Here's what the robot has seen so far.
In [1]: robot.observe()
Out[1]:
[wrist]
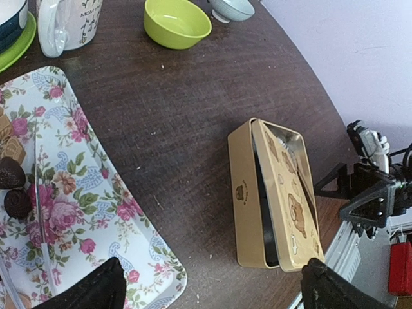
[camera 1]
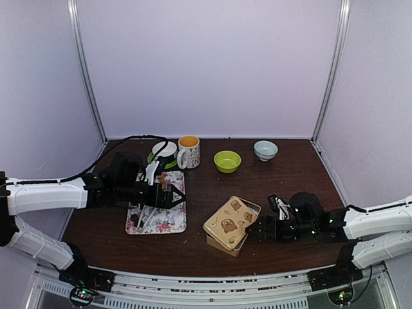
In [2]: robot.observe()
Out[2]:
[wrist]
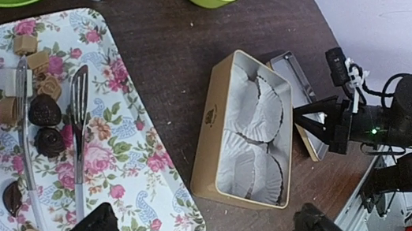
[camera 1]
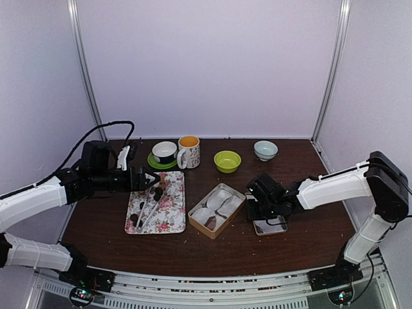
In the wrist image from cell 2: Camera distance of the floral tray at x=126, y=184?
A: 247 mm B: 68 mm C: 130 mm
A: 247 mm
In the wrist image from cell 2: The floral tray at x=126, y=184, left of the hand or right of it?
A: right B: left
B: left
